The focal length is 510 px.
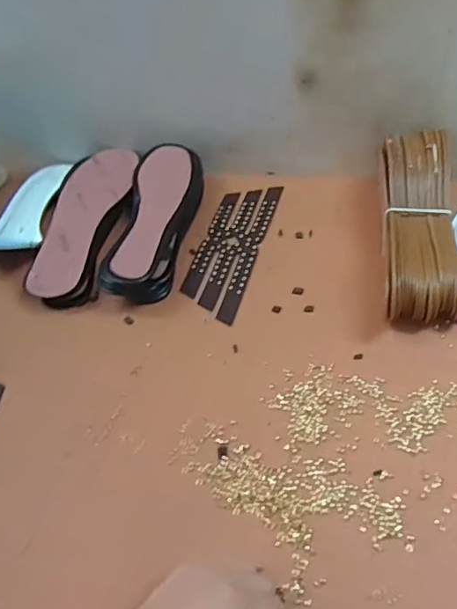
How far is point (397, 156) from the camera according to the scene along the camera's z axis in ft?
1.792

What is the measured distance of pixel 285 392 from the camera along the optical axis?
0.474m

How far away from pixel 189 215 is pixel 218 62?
8.29 inches

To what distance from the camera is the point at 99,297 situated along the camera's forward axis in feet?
1.877

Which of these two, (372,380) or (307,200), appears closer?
(372,380)

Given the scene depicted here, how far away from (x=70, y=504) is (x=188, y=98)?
0.485 m

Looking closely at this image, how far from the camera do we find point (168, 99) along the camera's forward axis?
66.5 cm

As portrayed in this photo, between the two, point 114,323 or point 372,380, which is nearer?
point 372,380

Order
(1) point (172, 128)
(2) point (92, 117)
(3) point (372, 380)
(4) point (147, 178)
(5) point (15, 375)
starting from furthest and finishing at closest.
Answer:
(2) point (92, 117) → (1) point (172, 128) → (4) point (147, 178) → (5) point (15, 375) → (3) point (372, 380)

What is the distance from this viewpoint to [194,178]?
0.609 metres

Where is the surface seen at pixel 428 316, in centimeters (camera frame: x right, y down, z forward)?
(19.8, 1.1, 47.8)

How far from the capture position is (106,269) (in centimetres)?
52.8

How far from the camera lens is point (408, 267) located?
1.567 ft

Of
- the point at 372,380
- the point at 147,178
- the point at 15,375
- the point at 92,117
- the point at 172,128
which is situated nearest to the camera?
the point at 372,380

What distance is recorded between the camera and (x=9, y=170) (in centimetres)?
68.6

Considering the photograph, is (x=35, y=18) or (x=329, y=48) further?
(x=35, y=18)

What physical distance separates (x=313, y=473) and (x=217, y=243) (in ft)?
0.923

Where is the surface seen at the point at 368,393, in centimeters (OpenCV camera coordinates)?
(13.2, 8.1, 46.2)

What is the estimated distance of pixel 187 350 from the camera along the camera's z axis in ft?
1.686

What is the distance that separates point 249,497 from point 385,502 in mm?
109

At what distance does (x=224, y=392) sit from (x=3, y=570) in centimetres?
20.8

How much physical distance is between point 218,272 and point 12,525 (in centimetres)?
29.0

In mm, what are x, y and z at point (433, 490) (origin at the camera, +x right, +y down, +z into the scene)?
(168, 150, 400)
